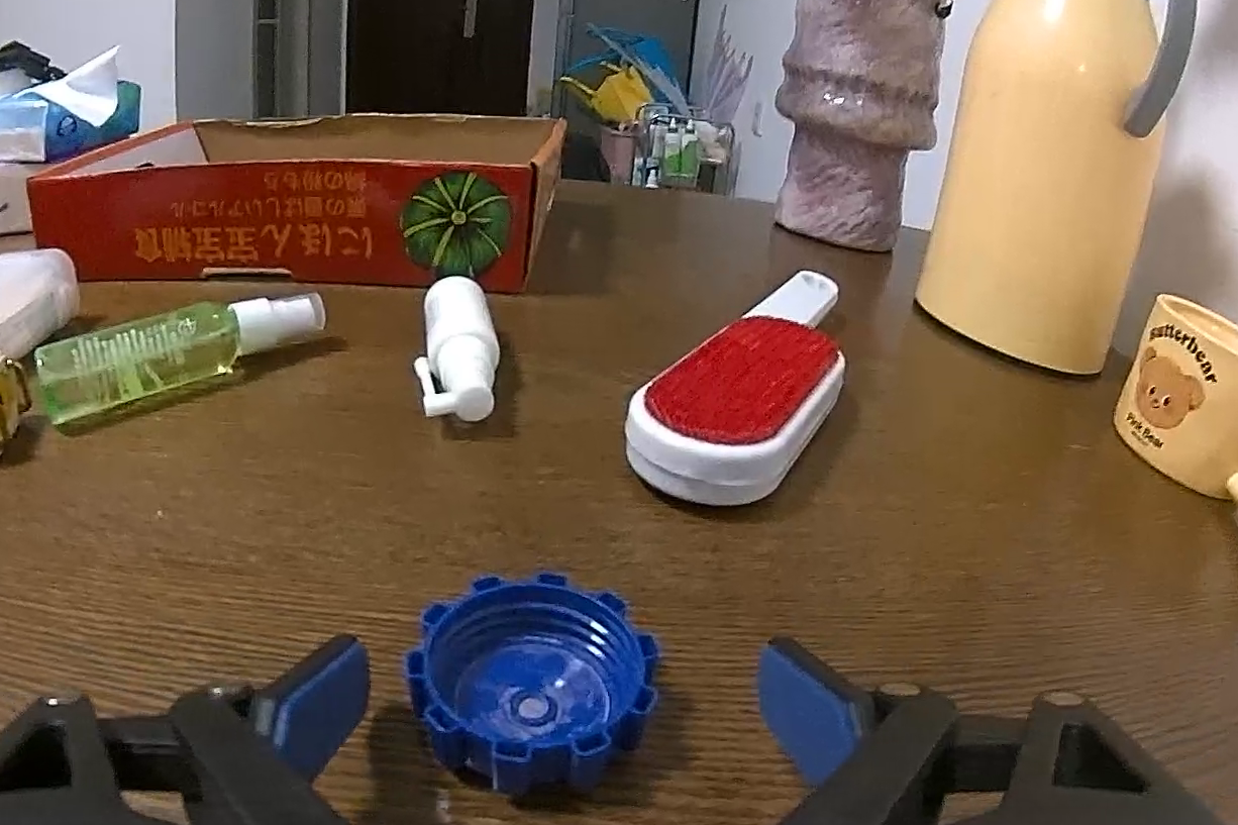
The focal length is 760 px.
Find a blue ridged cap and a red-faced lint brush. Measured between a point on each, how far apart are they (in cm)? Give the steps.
Blue ridged cap: pixel (528, 679), depth ≈ 16.6 cm
Red-faced lint brush: pixel (719, 428), depth ≈ 23.1 cm
Difference across the image ≈ 8.2 cm
Depth difference = 23.1 - 16.6 = 6.5 cm
Straight-line distance = sqrt(difference across the image^2 + depth difference^2) = sqrt(8.2^2 + 6.5^2) = 10.5 cm
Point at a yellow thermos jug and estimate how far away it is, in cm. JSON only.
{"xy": [1072, 77], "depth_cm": 30.0}
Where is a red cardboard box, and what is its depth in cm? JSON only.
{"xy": [338, 200], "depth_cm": 36.2}
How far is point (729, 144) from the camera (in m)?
1.925
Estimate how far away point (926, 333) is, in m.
0.411
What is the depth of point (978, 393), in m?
0.346
